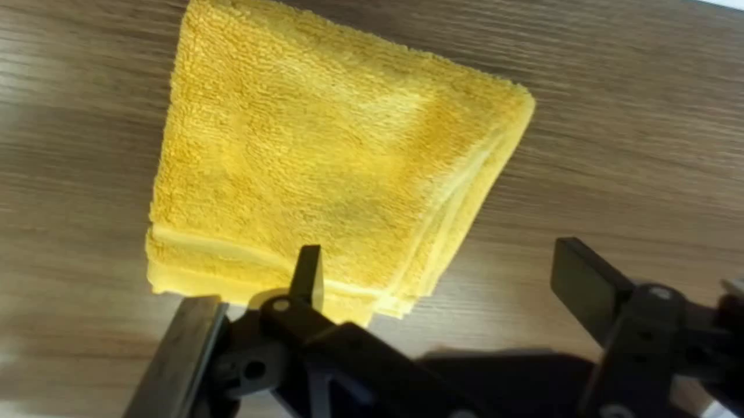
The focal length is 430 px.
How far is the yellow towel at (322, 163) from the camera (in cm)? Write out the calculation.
Actual size: about 16.1 cm
Opposite edges: (164, 138), (488, 190)
Size in the image = sqrt((488 - 164)^2 + (190 - 138)^2) = 328 px
Distance = focal length * actual size / size in the image = 430 * 16.1 / 328 = 21.1 cm
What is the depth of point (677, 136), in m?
0.247
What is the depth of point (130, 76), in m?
0.216
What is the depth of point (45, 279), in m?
0.283
